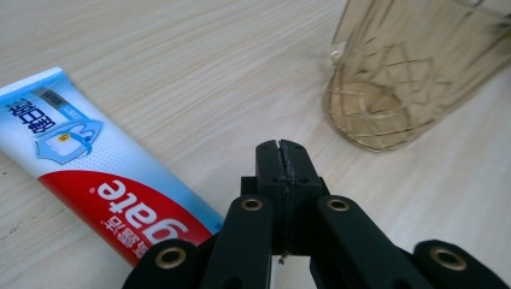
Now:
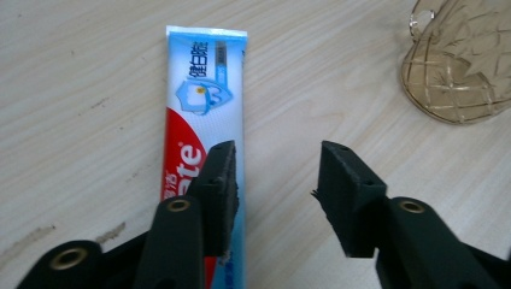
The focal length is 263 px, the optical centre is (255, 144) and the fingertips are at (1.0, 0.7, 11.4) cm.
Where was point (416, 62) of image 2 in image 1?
[335, 91]
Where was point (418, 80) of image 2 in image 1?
[338, 109]
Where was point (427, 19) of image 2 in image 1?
[343, 50]
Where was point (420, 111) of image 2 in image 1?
[343, 139]
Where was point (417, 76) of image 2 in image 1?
[337, 105]
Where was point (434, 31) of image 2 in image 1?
[345, 63]
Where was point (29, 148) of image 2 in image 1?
out of view
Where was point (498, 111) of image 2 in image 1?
[412, 137]
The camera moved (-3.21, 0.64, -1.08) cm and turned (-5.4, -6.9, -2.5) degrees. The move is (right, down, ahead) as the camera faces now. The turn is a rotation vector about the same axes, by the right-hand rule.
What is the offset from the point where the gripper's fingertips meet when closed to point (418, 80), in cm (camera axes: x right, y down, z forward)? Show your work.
In image 1: (338, 109)
Lens distortion: small
With the camera's turn undone = (338, 109) rotated by (5.4, 6.9, 2.5) degrees = (378, 86)
Parallax in x = 378 - 418 = -40 px
Pixels from centre = 378 - 255 = 123 px
Depth = (focal length * move right - pixels from centre * move ahead) / parallax = (263 * (-3.21) - 123 * (-1.08)) / (-40) = (-844.23 - (-132.84)) / (-40) = -711.39 / (-40) = 17.8 cm
Right of the camera ≈ 11.2 cm
Down from the camera ≈ -4.4 cm
Offset = (right, down, depth) - fingertips = (11.2, -4.4, 17.8) - (1.0, 0.7, 11.4) = (10.2, -5.1, 6.4) cm
Between the fingers? no
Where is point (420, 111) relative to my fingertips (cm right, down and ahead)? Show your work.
In image 1: (343, 139)
Lens distortion: small
With the camera's turn undone = (343, 139) rotated by (5.4, 6.9, 2.5) degrees = (381, 118)
Parallax in x = 381 - 420 = -39 px
Pixels from centre = 381 - 255 = 126 px
Depth = (focal length * move right - pixels from centre * move ahead) / parallax = (263 * (-3.21) - 126 * (-1.08)) / (-39) = (-844.23 - (-136.08)) / (-39) = -708.15 / (-39) = 18.2 cm
Right of the camera = (x - centre x) * depth / focal length = (420 - 255) * 18.2 / 263 = 11.4 cm
Down from the camera = (y - centre y) * depth / focal length = (111 - 144) * 18.2 / 263 = -2.3 cm
Offset = (right, down, depth) - fingertips = (11.4, -2.3, 18.2) - (1.0, 0.7, 11.4) = (10.4, -3.0, 6.8) cm
Between the fingers? no
